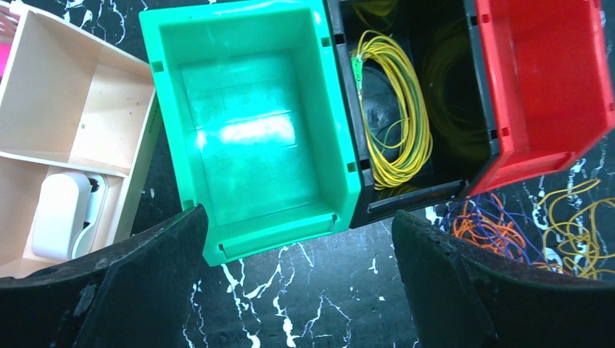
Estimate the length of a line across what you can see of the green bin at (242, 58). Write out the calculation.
True size ≈ 11.8 cm
Edge pixels: (168, 140), (342, 103)
Size in the image = sqrt((342 - 168)^2 + (140 - 103)^2) = 178 px
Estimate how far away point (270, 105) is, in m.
0.28
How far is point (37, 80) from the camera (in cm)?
19.2
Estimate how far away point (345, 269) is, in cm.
30.6
